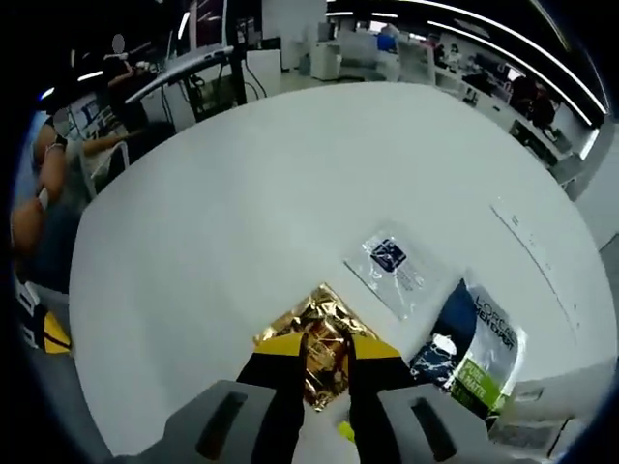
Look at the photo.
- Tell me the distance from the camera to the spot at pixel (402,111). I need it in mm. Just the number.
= 327
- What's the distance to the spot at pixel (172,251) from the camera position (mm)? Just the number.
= 152
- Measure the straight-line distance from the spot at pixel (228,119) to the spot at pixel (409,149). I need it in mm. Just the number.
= 306
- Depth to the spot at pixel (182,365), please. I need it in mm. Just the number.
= 103
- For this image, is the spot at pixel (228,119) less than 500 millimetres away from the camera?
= Yes.
